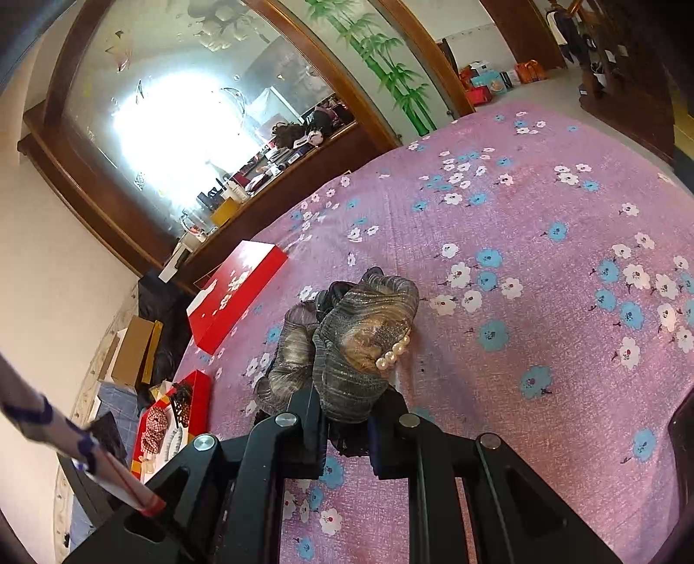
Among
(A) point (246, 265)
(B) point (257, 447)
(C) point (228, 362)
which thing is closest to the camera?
(B) point (257, 447)

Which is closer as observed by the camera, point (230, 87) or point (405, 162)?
point (405, 162)

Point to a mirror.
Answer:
(195, 108)

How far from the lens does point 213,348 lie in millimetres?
436

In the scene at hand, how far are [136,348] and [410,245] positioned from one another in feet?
4.03

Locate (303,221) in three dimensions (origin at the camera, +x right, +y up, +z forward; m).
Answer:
(-0.082, 0.166, 0.539)

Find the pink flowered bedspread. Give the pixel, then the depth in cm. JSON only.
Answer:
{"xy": [542, 226], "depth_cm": 18.6}

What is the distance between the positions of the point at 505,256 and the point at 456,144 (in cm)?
29.4

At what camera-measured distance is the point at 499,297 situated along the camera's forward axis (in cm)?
18.0

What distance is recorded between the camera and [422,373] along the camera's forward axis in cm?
18.6

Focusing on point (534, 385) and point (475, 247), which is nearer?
point (534, 385)

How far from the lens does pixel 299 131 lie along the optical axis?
67.4 cm

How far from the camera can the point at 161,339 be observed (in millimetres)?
1028

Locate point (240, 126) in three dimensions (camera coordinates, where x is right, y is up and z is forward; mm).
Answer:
(-365, 619, 752)

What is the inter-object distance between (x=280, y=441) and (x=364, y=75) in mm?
866

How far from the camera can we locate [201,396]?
33.7 cm

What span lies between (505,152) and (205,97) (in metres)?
0.98

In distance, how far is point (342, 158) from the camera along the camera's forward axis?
65.3 cm

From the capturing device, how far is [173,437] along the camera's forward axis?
0.33 metres

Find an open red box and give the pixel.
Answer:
[174, 421]
